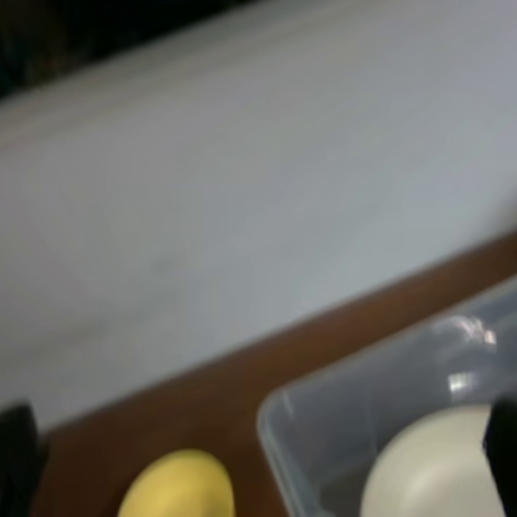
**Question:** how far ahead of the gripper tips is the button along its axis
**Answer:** I don't see the button anywhere in the frame.

**Question:** how much sideways and how much vertical for the gripper to target the cream plate @ [432, 467]
**Answer:** I'd say 0.146 m right and 0.275 m down.

